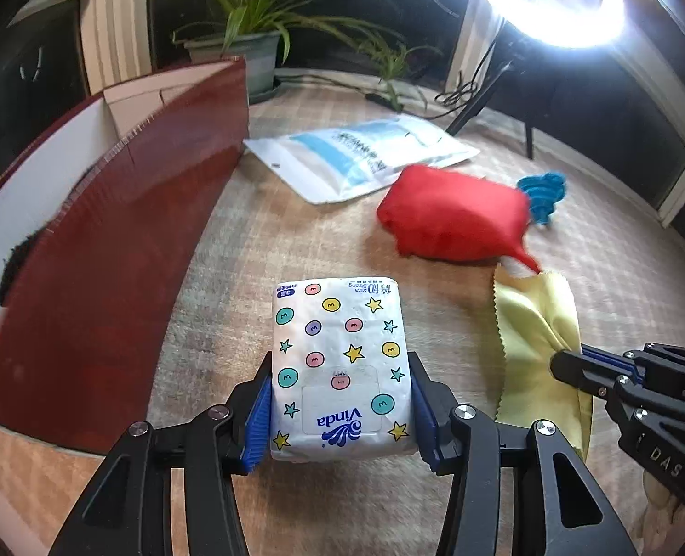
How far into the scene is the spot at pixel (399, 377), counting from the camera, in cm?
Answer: 9.4 cm from the camera.
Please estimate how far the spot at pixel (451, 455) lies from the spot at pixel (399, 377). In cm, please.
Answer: 3.6 cm or so.
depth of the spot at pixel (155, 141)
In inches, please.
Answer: It's 4.1 in away.
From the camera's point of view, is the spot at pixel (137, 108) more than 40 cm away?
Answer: No.
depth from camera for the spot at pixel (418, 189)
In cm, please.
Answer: Estimated at 19.1 cm.
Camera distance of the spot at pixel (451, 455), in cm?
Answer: About 6.3 cm.
